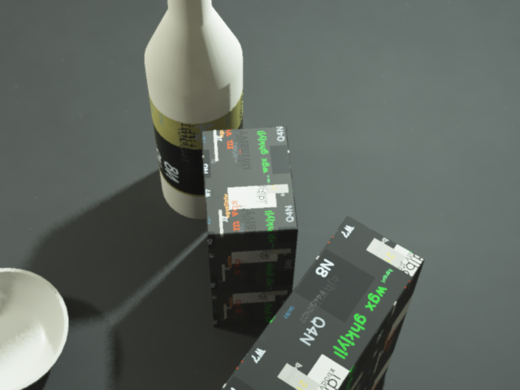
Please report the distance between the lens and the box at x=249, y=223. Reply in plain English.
About 69.3 cm from the camera.
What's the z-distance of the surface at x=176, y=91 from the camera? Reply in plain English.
It's about 72.5 cm away.
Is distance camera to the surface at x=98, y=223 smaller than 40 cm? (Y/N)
N
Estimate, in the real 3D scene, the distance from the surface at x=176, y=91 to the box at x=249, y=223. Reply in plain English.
Best guess: 11.7 cm.
